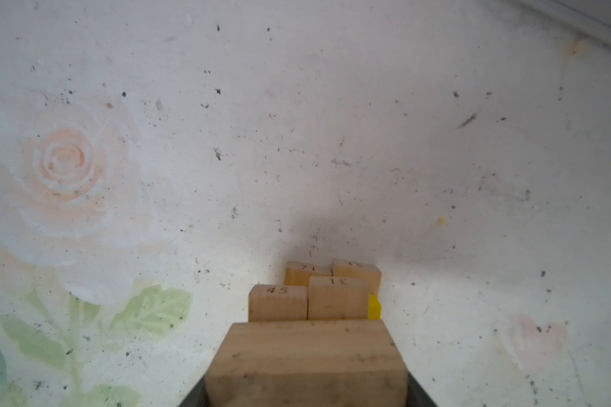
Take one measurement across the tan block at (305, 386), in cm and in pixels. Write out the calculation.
Actual size: about 6.0 cm
Opposite edges: (206, 386), (407, 386)
Apparent size = 407 - 206 = 201 px
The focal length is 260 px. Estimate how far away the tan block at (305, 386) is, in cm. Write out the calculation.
Depth = focal length * actual size / apparent size = 260 * 6.0 / 201 = 7.8 cm
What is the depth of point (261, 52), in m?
0.136
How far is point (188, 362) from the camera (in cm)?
15.9
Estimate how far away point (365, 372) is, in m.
0.077
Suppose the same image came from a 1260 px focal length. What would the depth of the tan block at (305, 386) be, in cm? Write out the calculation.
Depth = focal length * actual size / apparent size = 1260 * 6.0 / 201 = 37.6 cm
